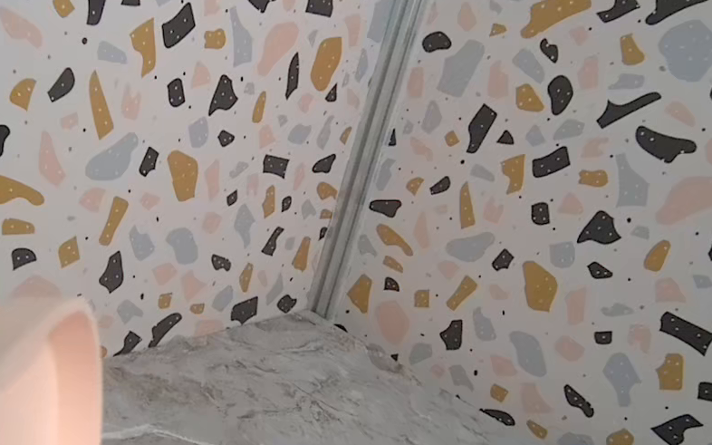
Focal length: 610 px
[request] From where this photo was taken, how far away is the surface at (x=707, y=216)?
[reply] about 76.5 cm
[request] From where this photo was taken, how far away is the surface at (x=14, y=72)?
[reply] about 45.8 cm
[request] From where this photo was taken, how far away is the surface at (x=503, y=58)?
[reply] about 86.2 cm
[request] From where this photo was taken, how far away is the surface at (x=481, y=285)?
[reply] about 87.8 cm
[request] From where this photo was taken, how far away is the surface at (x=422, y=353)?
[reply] about 92.0 cm
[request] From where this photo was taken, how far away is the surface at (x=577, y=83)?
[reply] about 82.4 cm
